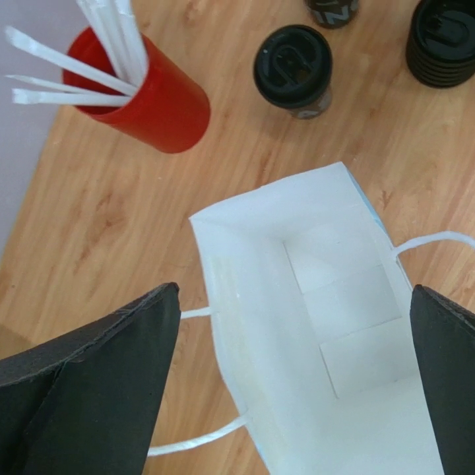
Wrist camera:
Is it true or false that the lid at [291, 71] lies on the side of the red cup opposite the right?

false

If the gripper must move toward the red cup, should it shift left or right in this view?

left

